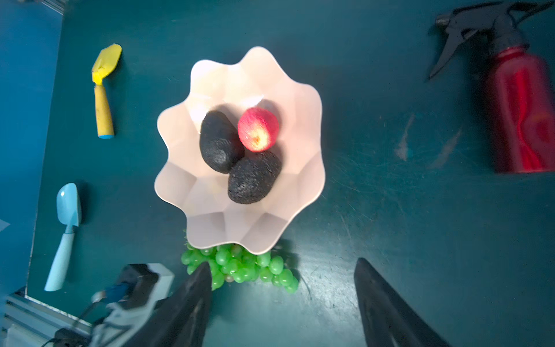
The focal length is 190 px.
**Question:** Getting the avocado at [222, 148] to the red spray bottle means moving it which way on screen, right or left?
**Answer:** right

**Question:** Is the red apple within 5 cm of the line the gripper points along?
**Answer:** yes

**Question:** Would the fingertips overshoot the red spray bottle if the gripper advanced 40 cm?
**Answer:** yes

**Question:** down or up in the image to keep the gripper away from the red spray bottle?
**Answer:** down

**Question:** Suppose the gripper extends 30 cm forward. Do the fingertips end up beyond the point level with the avocado?
**Answer:** yes

